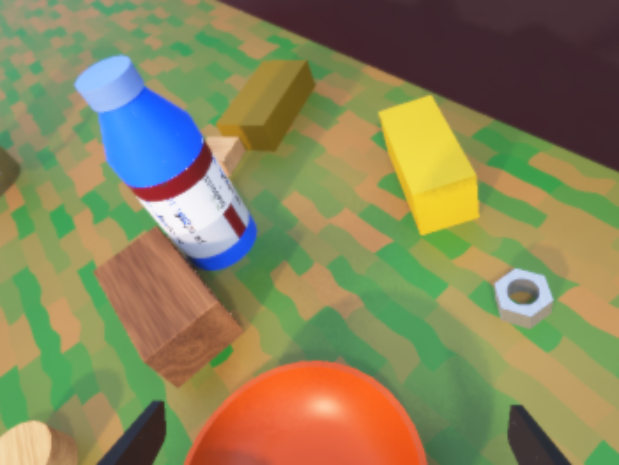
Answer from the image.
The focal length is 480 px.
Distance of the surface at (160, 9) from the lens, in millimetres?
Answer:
~693 mm
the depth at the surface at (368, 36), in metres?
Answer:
~0.870 m
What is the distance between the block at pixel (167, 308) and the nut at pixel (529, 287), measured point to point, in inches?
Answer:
~7.9 in
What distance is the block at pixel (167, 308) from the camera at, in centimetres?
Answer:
~27.7 cm
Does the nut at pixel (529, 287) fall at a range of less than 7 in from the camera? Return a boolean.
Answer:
false
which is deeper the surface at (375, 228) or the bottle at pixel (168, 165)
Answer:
the surface at (375, 228)
